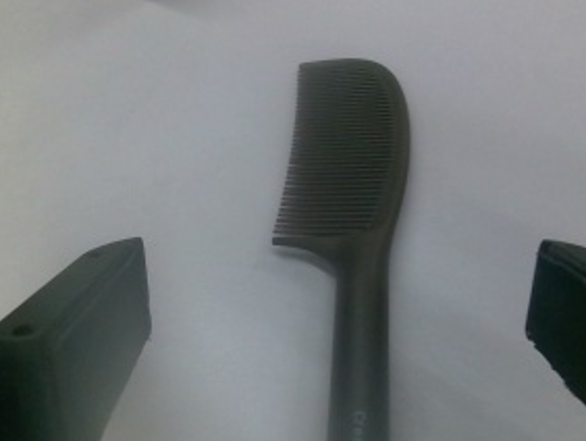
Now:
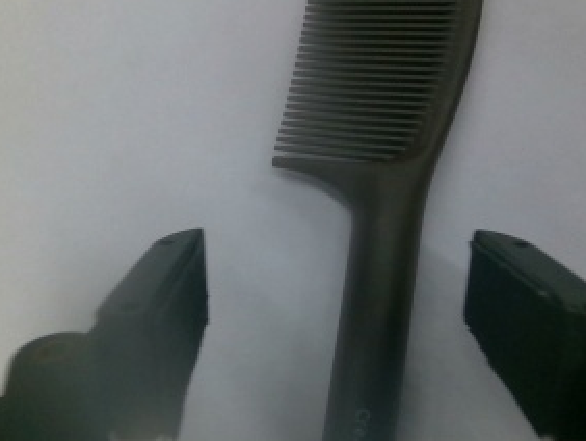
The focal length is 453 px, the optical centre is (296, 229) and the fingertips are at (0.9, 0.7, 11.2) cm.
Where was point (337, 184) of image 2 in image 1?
[322, 252]
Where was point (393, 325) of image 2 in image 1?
[378, 357]
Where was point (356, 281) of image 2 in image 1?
[344, 325]
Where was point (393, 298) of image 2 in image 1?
[374, 335]
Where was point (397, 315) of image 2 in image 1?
[380, 349]
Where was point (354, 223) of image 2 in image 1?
[337, 284]
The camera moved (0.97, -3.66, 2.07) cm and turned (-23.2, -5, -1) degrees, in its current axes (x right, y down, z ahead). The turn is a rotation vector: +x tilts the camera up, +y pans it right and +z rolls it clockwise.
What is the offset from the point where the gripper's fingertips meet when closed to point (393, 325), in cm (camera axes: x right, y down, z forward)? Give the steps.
Same point in image 1: (378, 357)
Lens distortion: small
With the camera's turn undone = (378, 357) rotated by (23.2, 5, 1) degrees = (416, 172)
Parallax in y = 172 - 325 = -153 px
Pixels from centre = 172 - 229 = -57 px
Depth = (focal length · move down - pixels from centre · move ahead) / parallax = (453 · (-3.66) - (-57) · 2.07) / (-153) = (-1657.98 - (-117.99)) / (-153) = -1539.99 / (-153) = 10.1 cm
Right of the camera = (x - centre x) · depth / focal length = (393 - 296) · 10.1 / 453 = 2.2 cm
Down from the camera = (y - centre y) · depth / focal length = (325 - 229) · 10.1 / 453 = 2.1 cm
From the fingertips = (right, down, depth) - fingertips = (2.2, 2.1, 10.1) - (0.9, 0.7, 11.2) = (1.3, 1.4, -1.1) cm
If I closed now, would that point be between the fingertips? maybe
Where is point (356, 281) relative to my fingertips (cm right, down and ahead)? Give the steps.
Same point in image 1: (344, 325)
Lens distortion: small
With the camera's turn undone = (344, 325) rotated by (23.2, 5, 1) degrees = (385, 140)
Parallax in y = 140 - 281 = -141 px
Pixels from centre = 140 - 229 = -89 px
Depth = (focal length · move down - pixels from centre · move ahead) / parallax = (453 · (-3.66) - (-89) · 2.07) / (-141) = (-1657.98 - (-184.23)) / (-141) = -1473.75 / (-141) = 10.5 cm
Right of the camera = (x - centre x) · depth / focal length = (356 - 296) · 10.5 / 453 = 1.4 cm
Down from the camera = (y - centre y) · depth / focal length = (281 - 229) · 10.5 / 453 = 1.2 cm
From the fingertips = (right, down, depth) - fingertips = (1.4, 1.2, 10.5) - (0.9, 0.7, 11.2) = (0.5, 0.5, -0.7) cm
If I closed now, would that point be between the fingertips? yes
